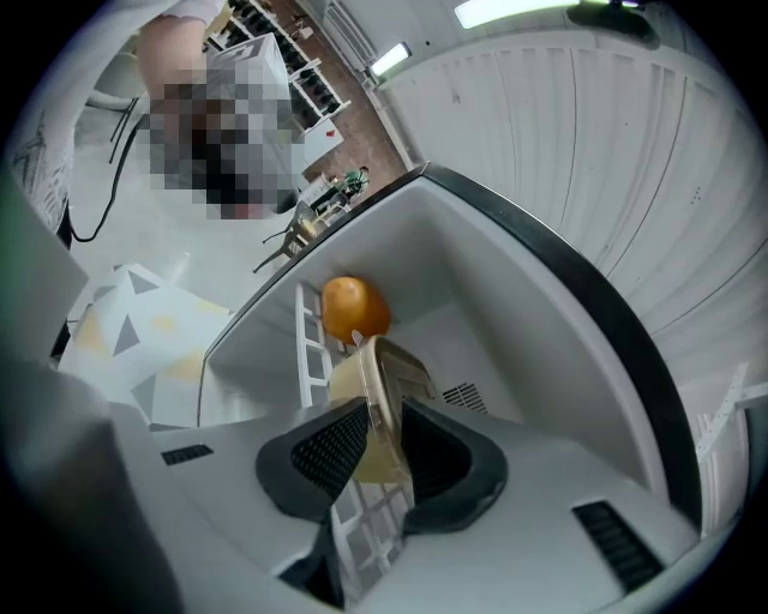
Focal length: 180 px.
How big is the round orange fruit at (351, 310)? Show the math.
True span ≈ 6.7 cm
Opposite edges: (321, 310), (389, 310)
Span in the image = 389 − 321 = 68 px
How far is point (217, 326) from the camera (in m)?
0.33
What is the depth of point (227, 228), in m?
1.34
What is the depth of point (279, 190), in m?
0.11
